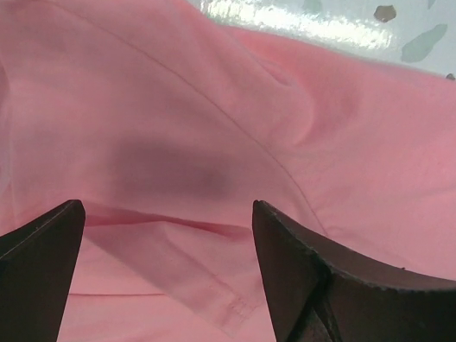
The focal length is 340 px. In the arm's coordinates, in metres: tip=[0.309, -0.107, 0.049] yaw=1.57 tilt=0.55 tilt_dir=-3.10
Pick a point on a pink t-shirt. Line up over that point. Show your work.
Pink t-shirt: pixel (74, 80)
Spot straight below the gripper: (171, 176)
Offset right in the picture ≈ -0.048 m
Offset up in the picture ≈ 0.051 m
Picture right, in the arm's axes = (cos(yaw), sin(yaw)) = (cos(1.57), sin(1.57)) = (0.001, 1.000)
Picture up, in the arm's axes = (-sin(yaw), cos(yaw)) = (-1.000, 0.001)
Move = offset right × picture right + offset up × picture up = -0.048 × (0.001, 1.000) + 0.051 × (-1.000, 0.001) = (-0.051, -0.048) m
Goal = tip + move = (0.309, -0.107) + (-0.051, -0.048) = (0.258, -0.155) m
Length of the move = √((-0.051)² + (-0.048)²) = 0.070 m
Lined up before the move (within 0.02 m)? 0.070 ≥ 0.02, so no
